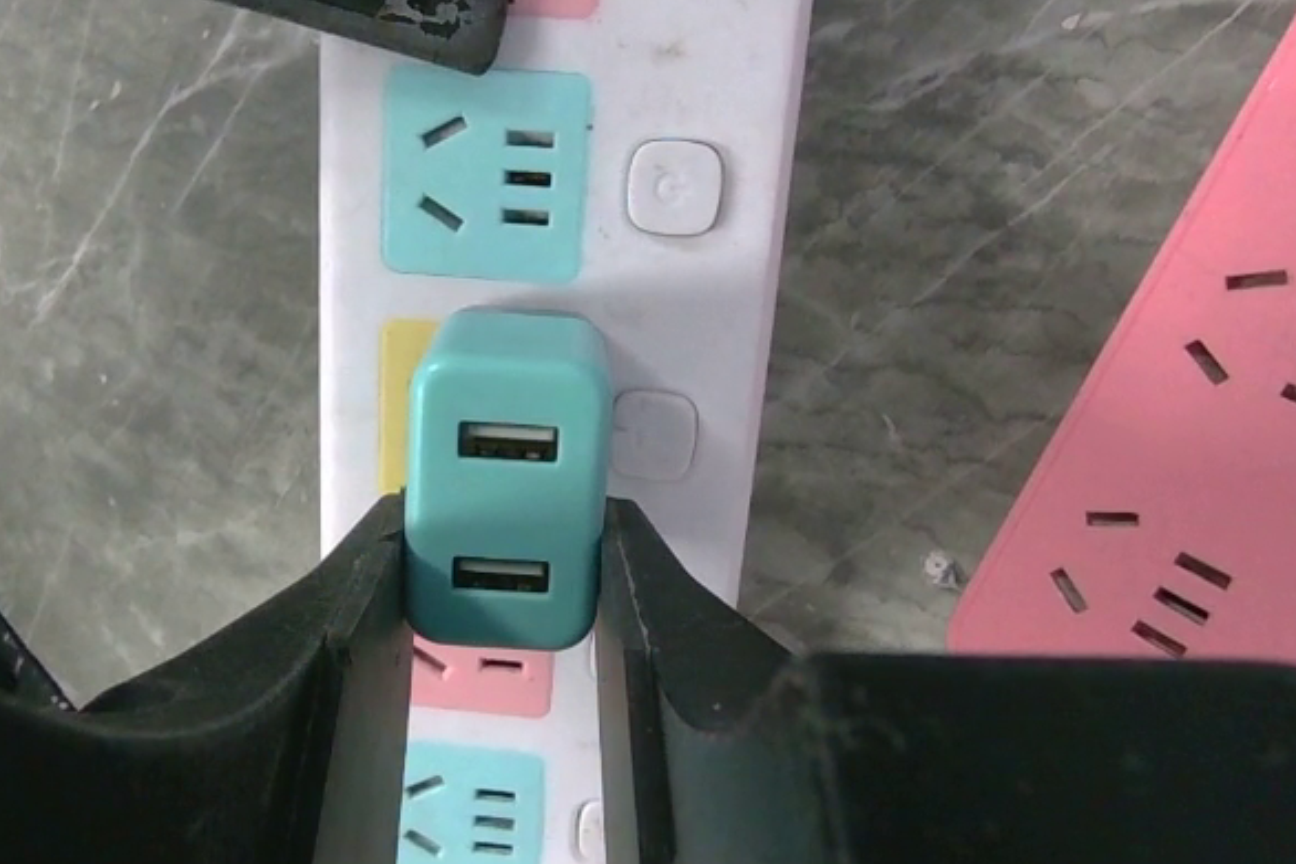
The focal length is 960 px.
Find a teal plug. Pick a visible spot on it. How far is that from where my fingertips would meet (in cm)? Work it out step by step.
Where the fingertips would meet: at (517, 518), depth: about 14.9 cm
Teal plug: at (507, 396), depth: about 12.7 cm
Forward = object depth - fingertip depth = 12.7 - 14.9 = -2.2 cm
Right of the fingertips: about 0.0 cm
Down from the fingertips: about -1.9 cm
Distance = sqrt(forward^2 + right^2 + down^2) = sqrt((-2.2)^2 + 0.0^2 + (-1.9)^2) = 2.9 cm
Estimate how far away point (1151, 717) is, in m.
0.033
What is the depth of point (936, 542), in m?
0.197
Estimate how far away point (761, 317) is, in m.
0.159
